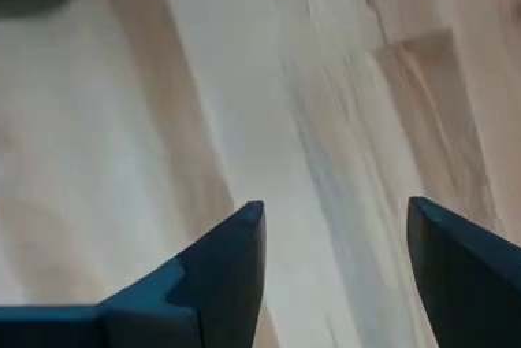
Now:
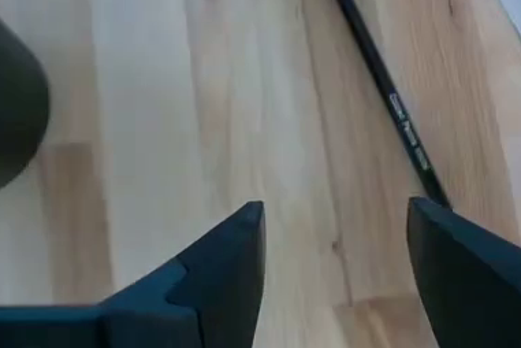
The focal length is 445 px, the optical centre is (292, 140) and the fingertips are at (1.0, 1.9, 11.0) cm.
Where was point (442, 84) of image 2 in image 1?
out of view
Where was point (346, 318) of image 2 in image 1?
[386, 60]
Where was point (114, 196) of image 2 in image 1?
out of view
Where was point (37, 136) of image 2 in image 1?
out of view
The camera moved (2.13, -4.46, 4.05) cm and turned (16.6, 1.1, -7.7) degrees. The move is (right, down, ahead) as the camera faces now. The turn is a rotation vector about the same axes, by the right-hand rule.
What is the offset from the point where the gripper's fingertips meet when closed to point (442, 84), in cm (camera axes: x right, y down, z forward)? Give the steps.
Same point in image 1: out of view, so can't triangulate
Estimated depth ≈ 21.1 cm
Right of the camera = (x - centre x) × depth / focal length = (442 - 292) × 21.1 / 445 = 7.1 cm
Down from the camera = (y - centre y) × depth / focal length = (84 - 140) × 21.1 / 445 = -2.7 cm
From the fingertips = (right, down, depth) - fingertips = (7.1, -2.7, 21.1) - (1.0, 1.9, 11.0) = (6.1, -4.6, 10.1) cm
Would closing now pinch that exact spot? no
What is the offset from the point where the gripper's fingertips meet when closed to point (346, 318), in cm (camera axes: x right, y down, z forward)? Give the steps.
Same point in image 1: (386, 60)
Lens distortion: small
Without the rotation = (386, 60) rotated by (-16.6, -1.1, 7.7) degrees = (378, 202)
Parallax in y = 202 - 318 = -116 px
Pixels from centre = 202 - 140 = 62 px
Depth = (focal length × move down - pixels from centre × move ahead) / parallax = (445 × (-4.46) - 62 × 4.05) / (-116) = (-1984.7 - 251.1) / (-116) = -2235.8 / (-116) = 19.3 cm
Right of the camera = (x - centre x) × depth / focal length = (346 - 292) × 19.3 / 445 = 2.3 cm
Down from the camera = (y - centre y) × depth / focal length = (318 - 140) × 19.3 / 445 = 7.7 cm
From the fingertips = (right, down, depth) - fingertips = (2.3, 7.7, 19.3) - (1.0, 1.9, 11.0) = (1.3, 5.8, 8.3) cm
Would closing now pinch that exact spot? no
